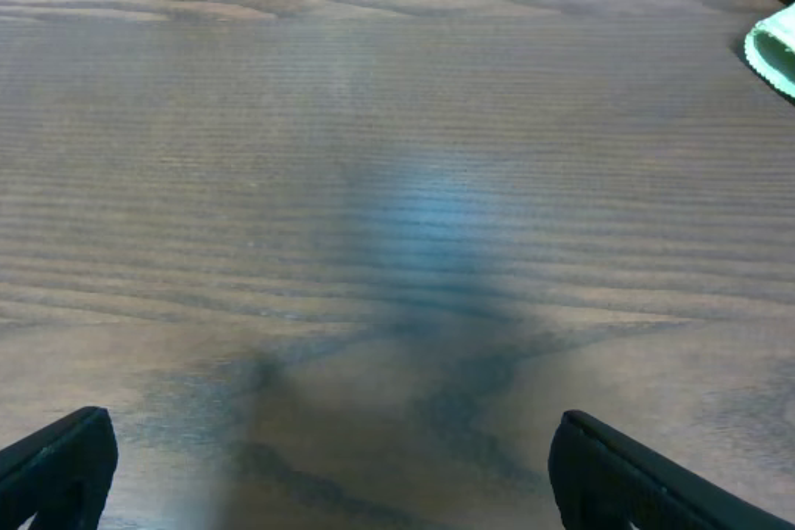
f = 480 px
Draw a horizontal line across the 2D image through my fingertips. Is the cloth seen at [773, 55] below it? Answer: no
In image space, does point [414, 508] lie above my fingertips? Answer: no
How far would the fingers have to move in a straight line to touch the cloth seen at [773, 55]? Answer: 30.4 centimetres
